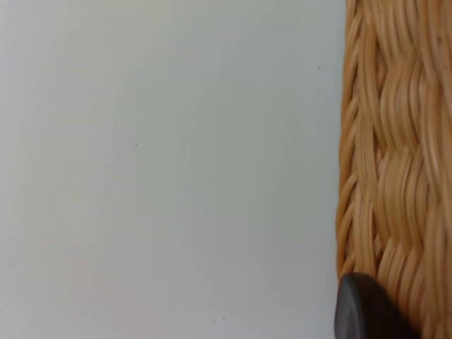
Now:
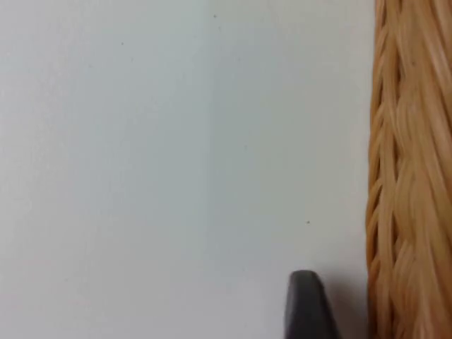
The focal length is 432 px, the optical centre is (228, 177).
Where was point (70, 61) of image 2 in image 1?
out of view
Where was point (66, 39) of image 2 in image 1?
out of view
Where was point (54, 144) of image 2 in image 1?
out of view
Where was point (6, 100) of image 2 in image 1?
out of view
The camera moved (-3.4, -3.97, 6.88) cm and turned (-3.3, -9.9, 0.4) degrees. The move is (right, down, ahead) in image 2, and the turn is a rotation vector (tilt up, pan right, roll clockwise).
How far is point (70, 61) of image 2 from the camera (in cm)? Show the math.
In image 1: out of view, so can't triangulate
Depth ~ 14.2 cm
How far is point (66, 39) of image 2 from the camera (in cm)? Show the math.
In image 1: out of view, so can't triangulate
Depth ~ 14.2 cm
